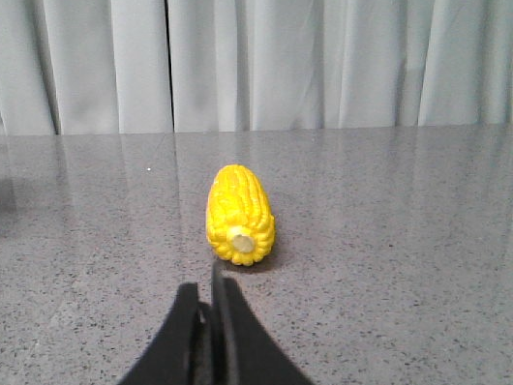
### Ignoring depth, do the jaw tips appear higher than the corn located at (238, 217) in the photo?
No

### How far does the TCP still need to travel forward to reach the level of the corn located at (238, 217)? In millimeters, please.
211mm

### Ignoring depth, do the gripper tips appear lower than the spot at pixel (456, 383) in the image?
No

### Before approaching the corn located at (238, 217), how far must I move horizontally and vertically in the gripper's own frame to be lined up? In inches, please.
Right 0.9in, then down 2.7in

